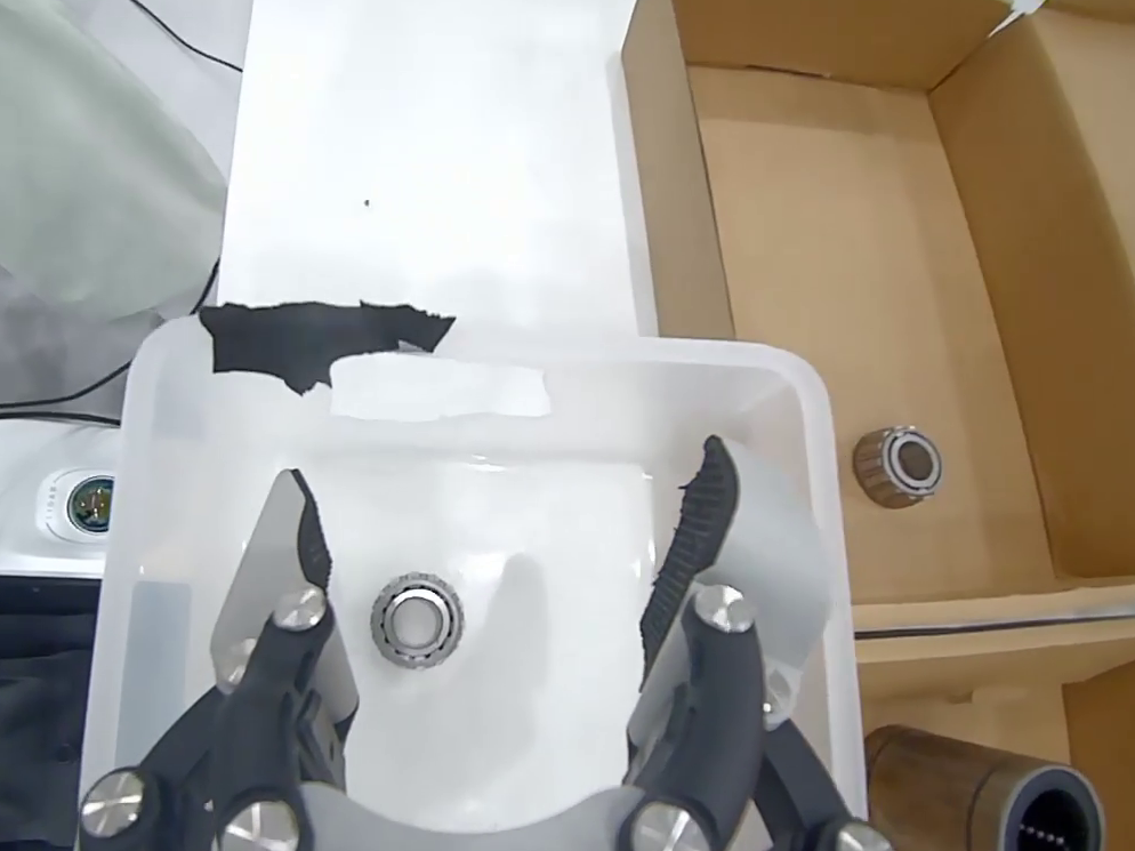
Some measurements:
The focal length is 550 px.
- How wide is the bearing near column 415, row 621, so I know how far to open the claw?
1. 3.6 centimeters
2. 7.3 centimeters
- 1
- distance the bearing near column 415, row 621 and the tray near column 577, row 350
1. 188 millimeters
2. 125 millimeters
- 2
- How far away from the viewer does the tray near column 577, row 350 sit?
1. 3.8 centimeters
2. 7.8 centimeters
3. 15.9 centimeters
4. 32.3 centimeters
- 3
